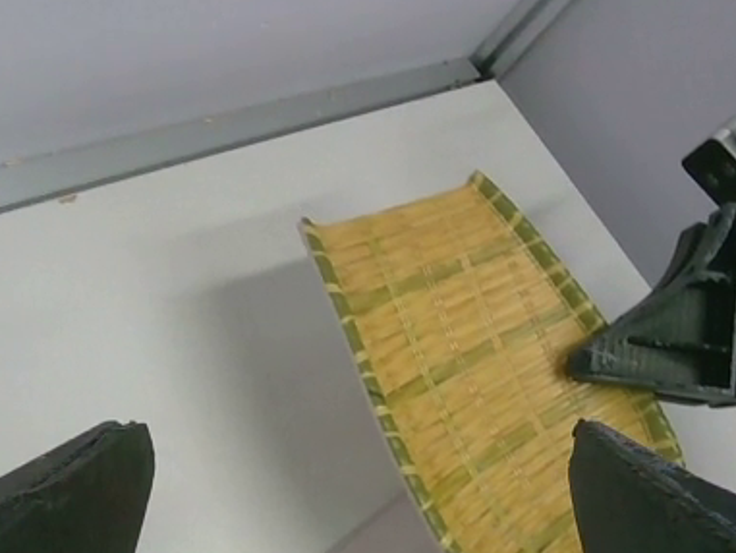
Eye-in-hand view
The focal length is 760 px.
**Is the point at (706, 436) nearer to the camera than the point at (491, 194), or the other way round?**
the point at (491, 194)

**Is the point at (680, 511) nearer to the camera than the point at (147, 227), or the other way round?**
the point at (680, 511)

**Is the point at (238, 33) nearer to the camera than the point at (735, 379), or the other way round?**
the point at (735, 379)

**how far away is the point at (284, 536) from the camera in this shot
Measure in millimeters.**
roughly 346mm

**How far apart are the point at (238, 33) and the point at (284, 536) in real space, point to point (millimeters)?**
roughly 265mm

